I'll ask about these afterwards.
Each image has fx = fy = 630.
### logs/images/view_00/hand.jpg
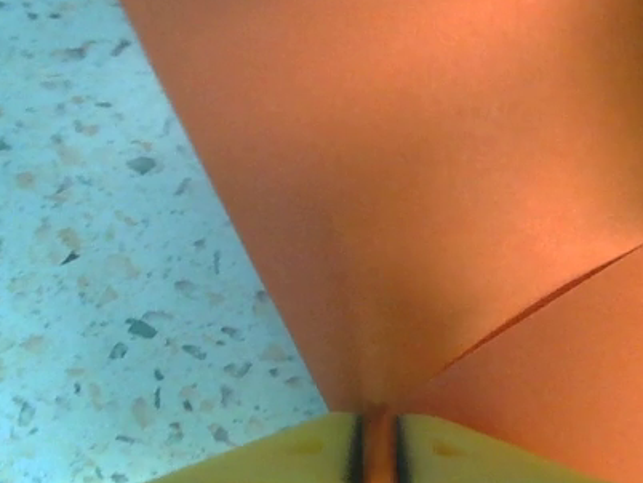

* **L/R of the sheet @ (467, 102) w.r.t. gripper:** Right.
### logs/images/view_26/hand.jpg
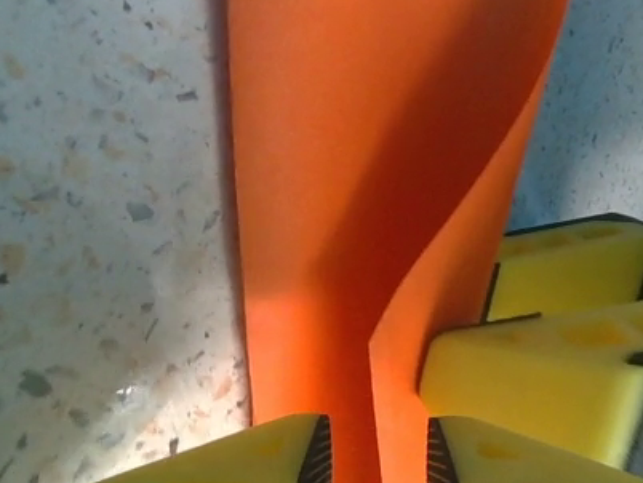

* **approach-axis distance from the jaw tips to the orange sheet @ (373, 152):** 4.2 cm.
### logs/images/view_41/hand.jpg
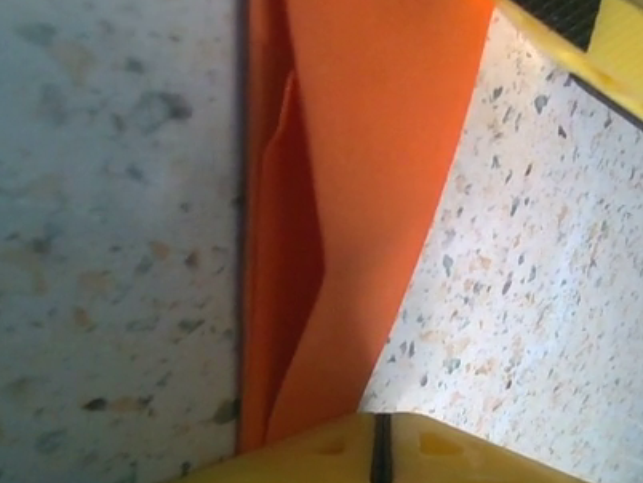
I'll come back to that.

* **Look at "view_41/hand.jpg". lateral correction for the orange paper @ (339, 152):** 0.5 cm to the left.
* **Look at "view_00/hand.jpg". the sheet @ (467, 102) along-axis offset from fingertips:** 1.9 cm.
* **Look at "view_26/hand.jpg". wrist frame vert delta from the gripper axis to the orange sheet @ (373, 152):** 3.0 cm up.
